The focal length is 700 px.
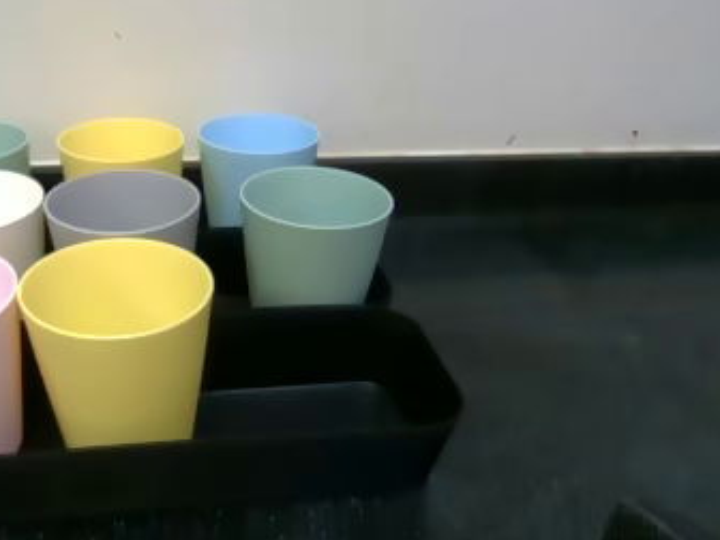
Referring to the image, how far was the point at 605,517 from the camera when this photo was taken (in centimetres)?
31.5

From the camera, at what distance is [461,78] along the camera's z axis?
526 millimetres

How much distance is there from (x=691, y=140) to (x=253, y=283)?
414 millimetres

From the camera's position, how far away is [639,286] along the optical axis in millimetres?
524

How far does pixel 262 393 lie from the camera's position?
350 mm

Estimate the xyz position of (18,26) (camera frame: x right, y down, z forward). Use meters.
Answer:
(-0.217, -0.156, 0.421)

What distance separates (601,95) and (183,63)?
12.41 inches

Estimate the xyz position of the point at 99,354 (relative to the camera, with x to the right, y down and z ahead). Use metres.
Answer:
(-0.094, 0.030, 0.238)

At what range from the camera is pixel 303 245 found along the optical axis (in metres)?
0.342

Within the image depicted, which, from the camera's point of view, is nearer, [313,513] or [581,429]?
[313,513]

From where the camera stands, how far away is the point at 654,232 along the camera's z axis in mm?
616

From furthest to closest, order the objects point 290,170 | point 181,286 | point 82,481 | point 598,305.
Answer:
point 598,305 → point 290,170 → point 181,286 → point 82,481

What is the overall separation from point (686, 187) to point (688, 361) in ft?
0.773

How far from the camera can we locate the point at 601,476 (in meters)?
0.337

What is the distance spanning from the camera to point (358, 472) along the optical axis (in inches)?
11.56

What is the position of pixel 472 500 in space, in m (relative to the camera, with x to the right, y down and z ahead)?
(0.048, 0.101, 0.312)

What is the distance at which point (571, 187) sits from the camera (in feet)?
1.954

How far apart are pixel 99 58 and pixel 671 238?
0.459 meters

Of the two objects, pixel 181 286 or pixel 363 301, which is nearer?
pixel 181 286

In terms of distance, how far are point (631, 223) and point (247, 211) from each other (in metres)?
0.390

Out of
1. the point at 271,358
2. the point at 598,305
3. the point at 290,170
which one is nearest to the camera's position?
the point at 271,358

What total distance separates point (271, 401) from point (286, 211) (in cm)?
11.7

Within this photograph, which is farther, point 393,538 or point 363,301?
point 363,301
